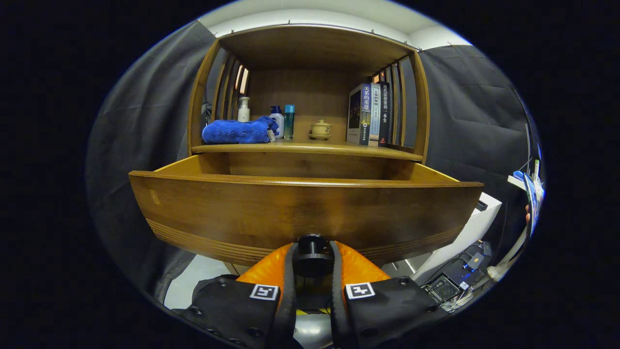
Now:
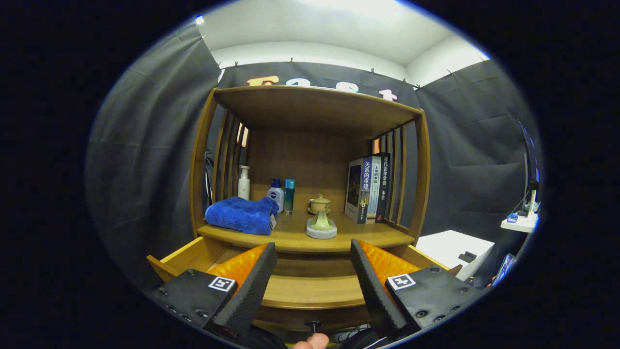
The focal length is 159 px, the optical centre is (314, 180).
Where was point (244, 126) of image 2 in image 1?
[244, 67]
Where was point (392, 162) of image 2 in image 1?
[392, 91]
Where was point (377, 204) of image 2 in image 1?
[379, 126]
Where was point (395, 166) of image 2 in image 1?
[395, 95]
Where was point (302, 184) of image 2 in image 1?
[302, 113]
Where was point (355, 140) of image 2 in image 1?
[355, 76]
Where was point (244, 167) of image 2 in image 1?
[244, 98]
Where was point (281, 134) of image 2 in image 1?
[280, 71]
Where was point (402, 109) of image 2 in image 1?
[397, 45]
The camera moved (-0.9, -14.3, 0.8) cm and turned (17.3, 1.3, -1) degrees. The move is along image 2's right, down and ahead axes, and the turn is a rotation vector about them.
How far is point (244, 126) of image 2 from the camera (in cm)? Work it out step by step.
Match in image 1: (244, 67)
Lens distortion: too large to triangulate
Depth by eye ≈ 55.8 cm
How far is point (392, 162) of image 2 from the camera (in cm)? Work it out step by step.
Match in image 1: (392, 91)
Lens distortion: too large to triangulate
Depth by eye ≈ 49.8 cm
